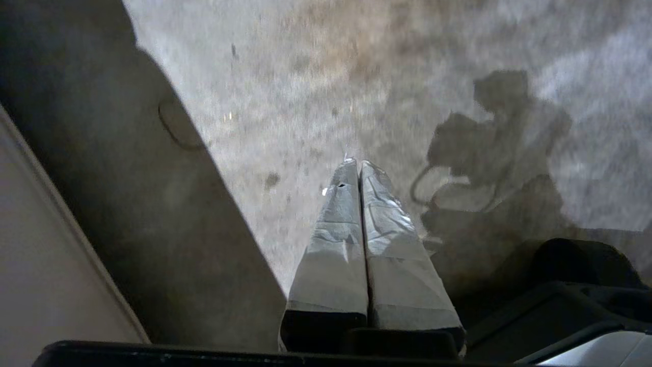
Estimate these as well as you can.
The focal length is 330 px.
Point (299, 120) lies at roughly 487 mm from the camera.
The distance from the camera to point (587, 184) is 488 mm.
Point (95, 33) sits 470 mm from the camera.
The distance between the lens and point (451, 95) is 475 mm.
Point (93, 106) sits 494 mm from the camera.
Taking depth into account, point (299, 120) and point (311, 23) are 134 mm apart.
